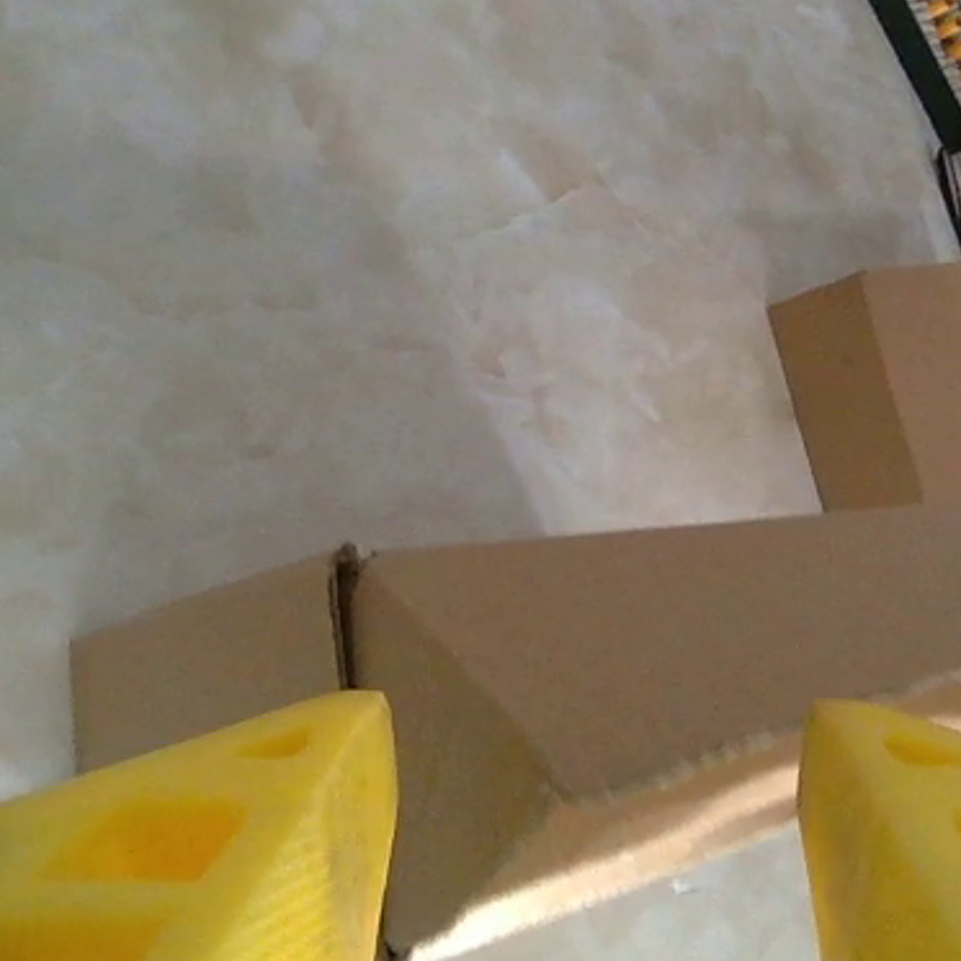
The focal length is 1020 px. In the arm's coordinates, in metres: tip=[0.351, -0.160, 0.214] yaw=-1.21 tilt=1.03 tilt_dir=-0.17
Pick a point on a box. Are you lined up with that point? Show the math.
Box: at (599, 691)
Where the gripper would land, going straight down: (56, 758)
Gap right in the picture ≈ 0.026 m
Gap up in the picture ≈ 0.008 m
Picture right, in the arm's axes = (cos(yaw), sin(yaw)) = (cos(-1.21), sin(-1.21)) = (0.353, -0.936)
Picture up, in the arm's axes = (-sin(yaw), cos(yaw)) = (0.936, 0.353)
Move = gap right × picture right + gap up × picture up = 0.026 × (0.353, -0.936) + 0.008 × (0.936, 0.353) = (0.017, -0.022) m
Goal = tip + move = (0.351, -0.160) + (0.017, -0.022) = (0.368, -0.182) m
Length of the move = √(0.017² + (-0.022)²) = 0.028 m
Lined up (within 0.02 m)? 0.028 ≥ 0.02, so no
